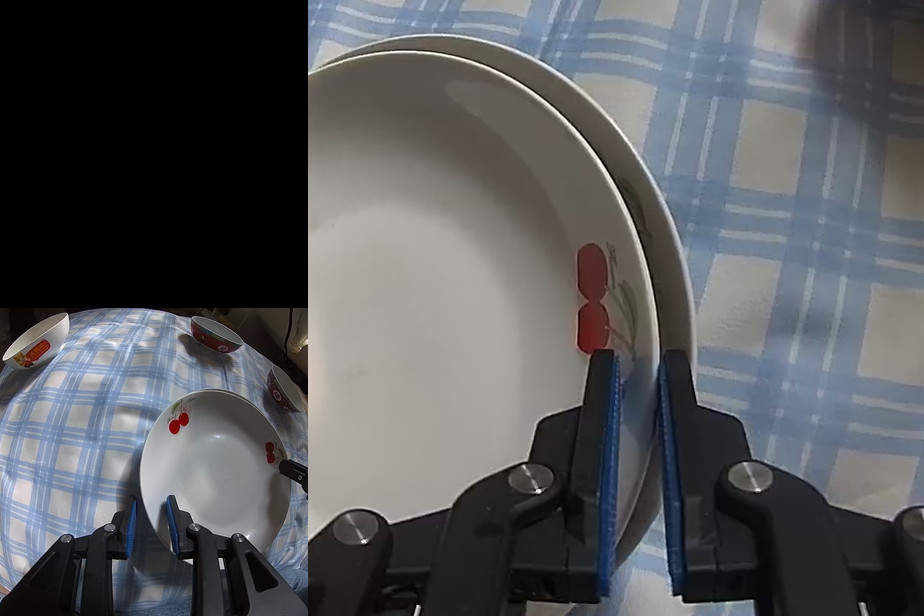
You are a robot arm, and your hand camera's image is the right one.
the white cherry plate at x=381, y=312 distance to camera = 166 millimeters
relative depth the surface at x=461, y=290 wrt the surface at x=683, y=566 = 90 millimeters
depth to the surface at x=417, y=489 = 155 millimeters
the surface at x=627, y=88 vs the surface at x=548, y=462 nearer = the surface at x=548, y=462
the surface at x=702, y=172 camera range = 171 millimeters
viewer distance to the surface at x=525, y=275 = 157 millimeters
